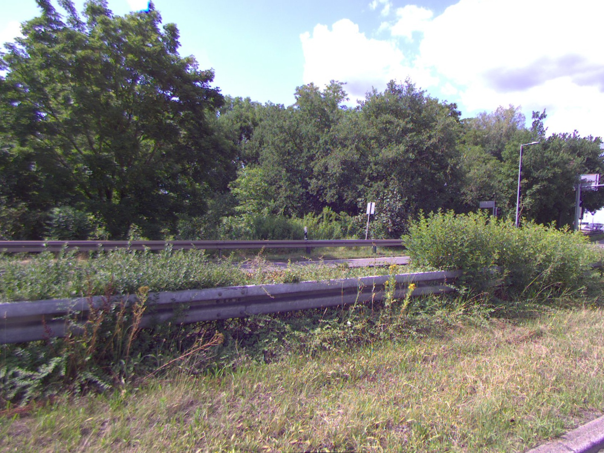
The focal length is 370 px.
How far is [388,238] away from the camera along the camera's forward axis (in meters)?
19.4

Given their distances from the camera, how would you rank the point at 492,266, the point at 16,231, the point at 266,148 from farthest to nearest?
the point at 266,148 > the point at 16,231 > the point at 492,266

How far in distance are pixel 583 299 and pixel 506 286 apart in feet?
4.35

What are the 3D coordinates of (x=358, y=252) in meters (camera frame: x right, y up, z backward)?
(2.73, -1.20, -17.73)

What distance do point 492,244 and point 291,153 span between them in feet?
97.5

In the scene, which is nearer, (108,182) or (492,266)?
(492,266)

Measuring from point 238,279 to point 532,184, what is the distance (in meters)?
37.5

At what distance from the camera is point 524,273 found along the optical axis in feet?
18.3

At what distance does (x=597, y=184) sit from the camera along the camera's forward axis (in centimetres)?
4198

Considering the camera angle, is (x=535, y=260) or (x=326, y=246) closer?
(x=535, y=260)

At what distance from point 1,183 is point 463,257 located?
50.4 feet

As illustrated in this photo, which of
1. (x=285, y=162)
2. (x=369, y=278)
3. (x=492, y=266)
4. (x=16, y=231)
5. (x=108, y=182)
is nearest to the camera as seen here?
(x=369, y=278)

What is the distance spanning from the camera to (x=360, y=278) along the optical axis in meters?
4.25

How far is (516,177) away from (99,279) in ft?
146

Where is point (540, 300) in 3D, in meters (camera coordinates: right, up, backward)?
(3.74, -1.12, -5.58)

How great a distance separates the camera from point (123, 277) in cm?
330

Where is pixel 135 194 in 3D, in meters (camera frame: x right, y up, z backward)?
(-6.70, 1.23, -15.57)

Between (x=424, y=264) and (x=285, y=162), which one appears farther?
(x=285, y=162)

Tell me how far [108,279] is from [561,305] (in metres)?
6.13

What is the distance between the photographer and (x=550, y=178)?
110ft

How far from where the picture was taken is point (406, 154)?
72.2ft

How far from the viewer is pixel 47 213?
1324cm

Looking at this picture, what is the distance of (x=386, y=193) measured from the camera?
819 inches
